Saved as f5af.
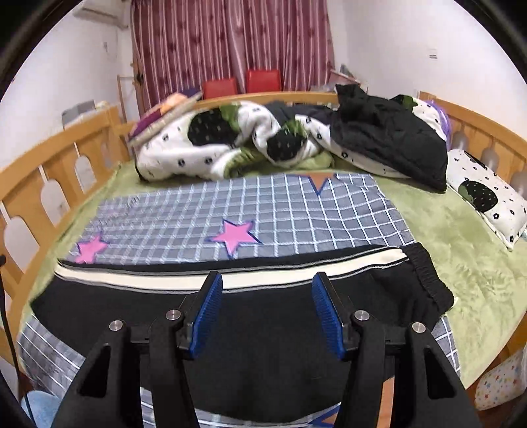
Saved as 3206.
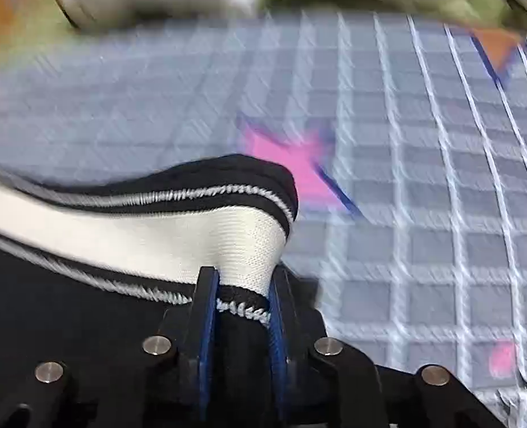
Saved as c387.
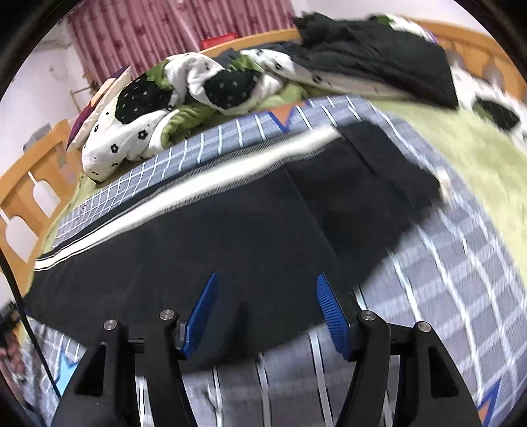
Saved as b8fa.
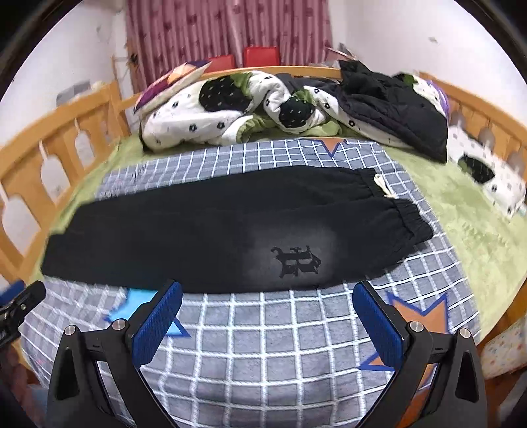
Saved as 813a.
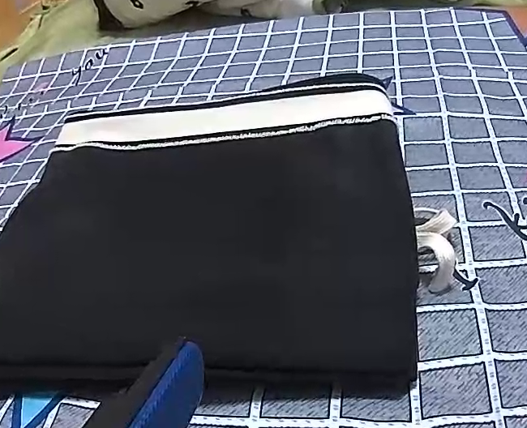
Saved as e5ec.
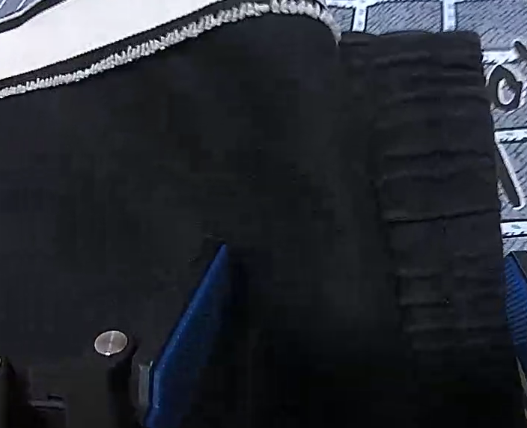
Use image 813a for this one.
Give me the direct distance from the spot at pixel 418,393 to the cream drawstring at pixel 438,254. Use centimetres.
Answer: Approximately 8.5 centimetres.
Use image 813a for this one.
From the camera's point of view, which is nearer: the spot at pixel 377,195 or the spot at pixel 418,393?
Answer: The spot at pixel 418,393.
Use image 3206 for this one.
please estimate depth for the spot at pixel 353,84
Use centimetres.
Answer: Approximately 31.5 centimetres.
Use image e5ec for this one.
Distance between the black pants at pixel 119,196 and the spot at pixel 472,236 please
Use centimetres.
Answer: Approximately 10.5 centimetres.
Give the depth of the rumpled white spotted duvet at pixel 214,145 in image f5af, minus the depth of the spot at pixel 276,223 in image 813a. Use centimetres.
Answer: 31.0 centimetres.
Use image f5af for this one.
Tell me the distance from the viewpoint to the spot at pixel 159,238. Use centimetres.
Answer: Approximately 46.5 centimetres.
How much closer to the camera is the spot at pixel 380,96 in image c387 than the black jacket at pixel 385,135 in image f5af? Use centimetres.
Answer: 19.8 centimetres.
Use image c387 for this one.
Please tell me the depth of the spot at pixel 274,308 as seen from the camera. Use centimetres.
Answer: Approximately 12.4 centimetres.
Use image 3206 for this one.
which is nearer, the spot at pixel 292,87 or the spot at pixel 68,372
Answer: The spot at pixel 68,372.
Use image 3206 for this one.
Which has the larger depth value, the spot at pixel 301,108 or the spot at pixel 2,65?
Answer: The spot at pixel 2,65.
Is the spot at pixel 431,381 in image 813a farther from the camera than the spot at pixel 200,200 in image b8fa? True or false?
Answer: False.
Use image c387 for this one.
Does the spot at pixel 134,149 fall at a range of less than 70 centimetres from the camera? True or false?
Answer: True.
